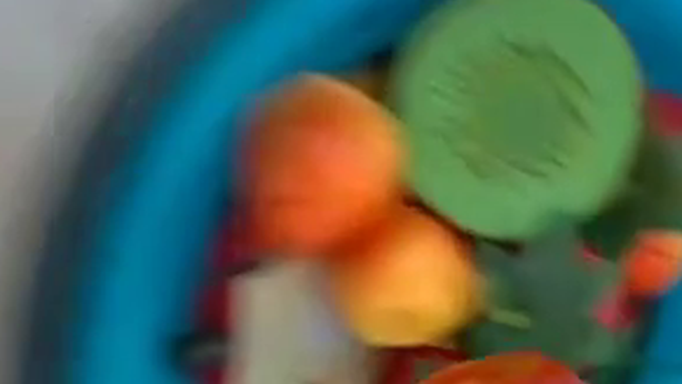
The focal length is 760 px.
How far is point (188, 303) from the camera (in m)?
0.145
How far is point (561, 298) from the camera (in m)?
0.156
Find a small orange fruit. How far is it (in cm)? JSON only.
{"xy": [406, 279], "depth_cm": 14.8}
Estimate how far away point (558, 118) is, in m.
0.143
